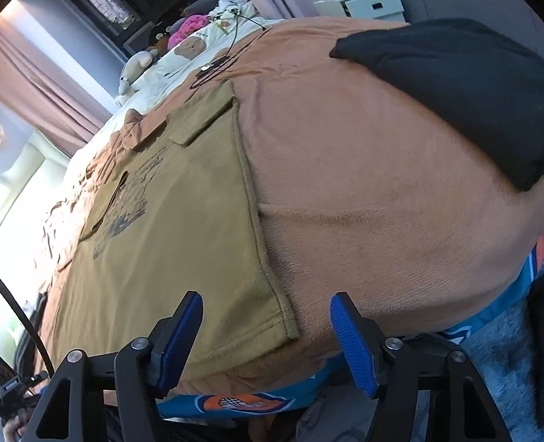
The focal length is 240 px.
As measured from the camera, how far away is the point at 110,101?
142.2 cm

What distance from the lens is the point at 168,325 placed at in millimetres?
83

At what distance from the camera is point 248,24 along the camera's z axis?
1205 millimetres

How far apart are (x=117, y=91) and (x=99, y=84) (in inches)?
8.05

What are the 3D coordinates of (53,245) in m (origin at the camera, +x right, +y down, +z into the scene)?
(-0.963, 0.087, 0.789)

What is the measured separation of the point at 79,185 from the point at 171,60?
3.370 ft

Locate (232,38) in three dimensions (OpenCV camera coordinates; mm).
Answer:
(-221, -1070, 1166)

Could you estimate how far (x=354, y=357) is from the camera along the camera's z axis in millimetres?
80

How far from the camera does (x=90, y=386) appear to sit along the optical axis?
5.1cm

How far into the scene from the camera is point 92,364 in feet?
0.197

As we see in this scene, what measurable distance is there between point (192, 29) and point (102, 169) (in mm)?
1197

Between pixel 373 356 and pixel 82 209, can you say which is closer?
pixel 373 356

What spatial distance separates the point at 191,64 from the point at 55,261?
4.435 feet

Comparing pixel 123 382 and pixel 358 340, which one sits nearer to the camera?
pixel 123 382

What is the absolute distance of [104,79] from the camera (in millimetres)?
1381

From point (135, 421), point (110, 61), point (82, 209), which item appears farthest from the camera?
point (110, 61)

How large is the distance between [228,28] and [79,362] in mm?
1835

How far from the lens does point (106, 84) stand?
1379 mm

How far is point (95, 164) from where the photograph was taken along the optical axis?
97.8cm

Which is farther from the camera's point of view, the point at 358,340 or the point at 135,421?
the point at 358,340

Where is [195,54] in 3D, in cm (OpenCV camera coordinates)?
(-50.1, -113.3, 137.1)

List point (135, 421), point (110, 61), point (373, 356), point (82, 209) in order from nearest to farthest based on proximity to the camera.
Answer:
1. point (135, 421)
2. point (373, 356)
3. point (82, 209)
4. point (110, 61)

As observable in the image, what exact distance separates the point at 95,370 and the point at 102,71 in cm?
223.7
